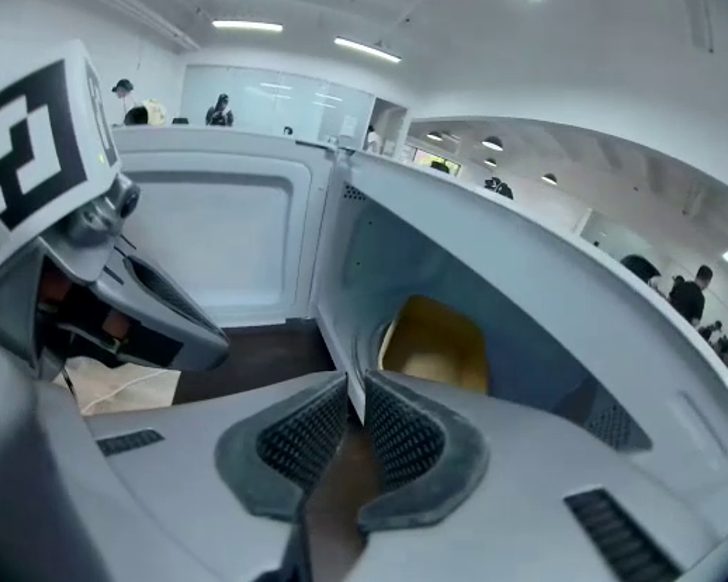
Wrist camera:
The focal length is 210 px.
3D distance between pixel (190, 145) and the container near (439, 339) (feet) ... 1.2
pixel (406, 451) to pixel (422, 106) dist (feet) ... 17.9
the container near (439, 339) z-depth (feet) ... 1.0
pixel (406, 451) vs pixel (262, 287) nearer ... pixel (406, 451)
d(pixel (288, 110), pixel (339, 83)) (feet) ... 3.9
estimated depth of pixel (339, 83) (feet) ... 10.3
